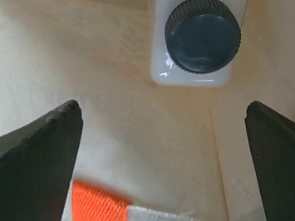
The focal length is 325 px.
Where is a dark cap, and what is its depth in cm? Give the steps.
Pixel: (201, 35)
Edge pixels: (164, 35), (240, 35)
Size in pixels = 240 − 164 = 76 px
Physical size ≈ 3.5 cm
Depth = focal length × physical size ÷ size in pixels = 325 × 3.5 ÷ 76 = 15.0 cm
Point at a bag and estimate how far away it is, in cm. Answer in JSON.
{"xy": [1, 52], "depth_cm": 22.4}
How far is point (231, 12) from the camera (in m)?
0.148
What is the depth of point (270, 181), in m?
0.116
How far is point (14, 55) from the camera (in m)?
0.224
